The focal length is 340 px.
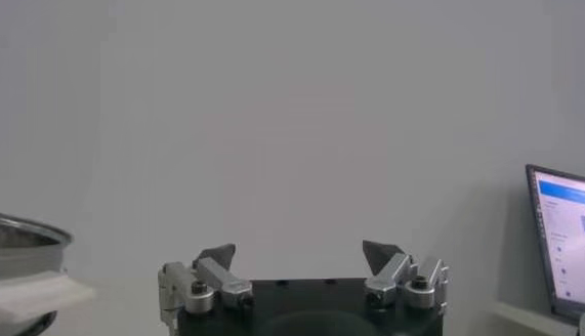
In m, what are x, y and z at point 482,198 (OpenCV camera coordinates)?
(0.367, 0.059, 0.653)

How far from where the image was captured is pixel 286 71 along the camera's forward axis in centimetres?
62.6

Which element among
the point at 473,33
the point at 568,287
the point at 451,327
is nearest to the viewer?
the point at 568,287

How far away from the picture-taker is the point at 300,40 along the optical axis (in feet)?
2.092

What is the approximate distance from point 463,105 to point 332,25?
0.996 ft

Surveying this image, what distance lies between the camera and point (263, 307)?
140mm

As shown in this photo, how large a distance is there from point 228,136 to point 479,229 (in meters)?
0.502

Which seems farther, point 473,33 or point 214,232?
point 473,33

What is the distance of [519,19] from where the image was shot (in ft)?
2.356

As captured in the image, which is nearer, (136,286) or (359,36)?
(136,286)

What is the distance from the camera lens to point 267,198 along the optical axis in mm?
596

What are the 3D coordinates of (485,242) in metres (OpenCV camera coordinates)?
(0.367, 0.141, 0.640)

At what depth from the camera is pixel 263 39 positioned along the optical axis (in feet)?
2.050

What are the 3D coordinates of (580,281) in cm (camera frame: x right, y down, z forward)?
(46.7, 18.4, 54.3)

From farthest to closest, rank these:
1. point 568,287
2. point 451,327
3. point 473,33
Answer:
point 473,33
point 451,327
point 568,287

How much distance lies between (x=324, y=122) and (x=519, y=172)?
1.344 ft

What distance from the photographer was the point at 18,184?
0.543m

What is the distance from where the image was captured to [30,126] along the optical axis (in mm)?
553

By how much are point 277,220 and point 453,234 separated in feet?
1.094

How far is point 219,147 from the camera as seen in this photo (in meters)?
0.591

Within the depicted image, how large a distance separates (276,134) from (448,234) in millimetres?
371

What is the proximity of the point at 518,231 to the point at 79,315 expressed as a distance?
31.56 inches
